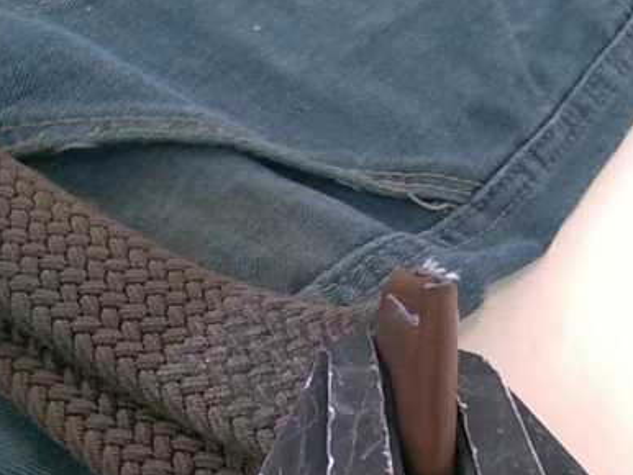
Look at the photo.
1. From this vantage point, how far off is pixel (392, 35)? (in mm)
215 millimetres
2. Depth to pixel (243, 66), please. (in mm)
200 millimetres
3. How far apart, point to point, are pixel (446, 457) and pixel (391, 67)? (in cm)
16.0 centimetres
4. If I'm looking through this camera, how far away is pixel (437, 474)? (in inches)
2.7 inches
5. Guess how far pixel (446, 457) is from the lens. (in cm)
6.8 centimetres
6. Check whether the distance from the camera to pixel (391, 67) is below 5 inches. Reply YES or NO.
NO
